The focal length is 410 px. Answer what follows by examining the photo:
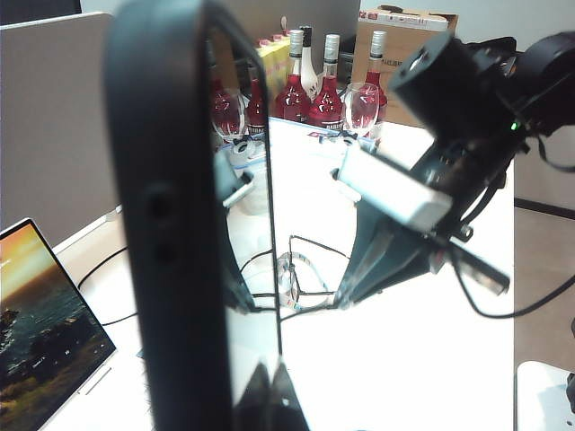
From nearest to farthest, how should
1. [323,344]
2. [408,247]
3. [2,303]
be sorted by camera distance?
[408,247], [2,303], [323,344]

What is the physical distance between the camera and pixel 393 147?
3.657 ft

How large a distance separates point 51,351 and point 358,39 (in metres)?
1.052

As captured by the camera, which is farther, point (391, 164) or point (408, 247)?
point (408, 247)

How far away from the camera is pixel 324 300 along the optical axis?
1.997 ft

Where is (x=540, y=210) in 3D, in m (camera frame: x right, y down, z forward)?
(1.319, -0.032, 2.205)

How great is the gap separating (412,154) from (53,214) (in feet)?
2.731

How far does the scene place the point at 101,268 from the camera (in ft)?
2.175

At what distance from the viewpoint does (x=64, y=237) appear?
676 mm

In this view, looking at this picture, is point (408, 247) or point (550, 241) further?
point (550, 241)

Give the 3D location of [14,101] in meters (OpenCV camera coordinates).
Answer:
(-0.369, -0.153, 0.538)

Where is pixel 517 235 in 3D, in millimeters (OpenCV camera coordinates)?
(1105, 95, 2034)

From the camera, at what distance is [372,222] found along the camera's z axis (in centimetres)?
32.5

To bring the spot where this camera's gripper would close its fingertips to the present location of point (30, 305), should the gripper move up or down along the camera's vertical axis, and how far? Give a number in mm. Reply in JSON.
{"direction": "down", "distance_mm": 58}

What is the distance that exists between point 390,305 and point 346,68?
0.929m

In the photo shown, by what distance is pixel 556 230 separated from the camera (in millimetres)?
2089

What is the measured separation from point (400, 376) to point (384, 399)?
0.040 metres

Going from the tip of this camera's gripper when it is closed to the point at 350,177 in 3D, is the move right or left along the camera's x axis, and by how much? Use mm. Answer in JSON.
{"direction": "right", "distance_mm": 46}

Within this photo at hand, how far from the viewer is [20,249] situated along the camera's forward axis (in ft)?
1.427

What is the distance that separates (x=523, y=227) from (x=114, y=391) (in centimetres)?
213.1

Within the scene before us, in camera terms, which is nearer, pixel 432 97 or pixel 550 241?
pixel 432 97

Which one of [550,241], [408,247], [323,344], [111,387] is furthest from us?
[550,241]

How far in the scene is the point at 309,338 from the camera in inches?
22.10

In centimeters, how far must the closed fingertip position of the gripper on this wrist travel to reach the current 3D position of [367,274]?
23.5

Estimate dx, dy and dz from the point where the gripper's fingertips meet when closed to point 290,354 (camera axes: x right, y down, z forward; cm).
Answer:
(0.3, 14.4, 44.4)

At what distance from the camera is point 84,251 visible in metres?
0.693

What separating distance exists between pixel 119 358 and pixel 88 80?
1.383 ft
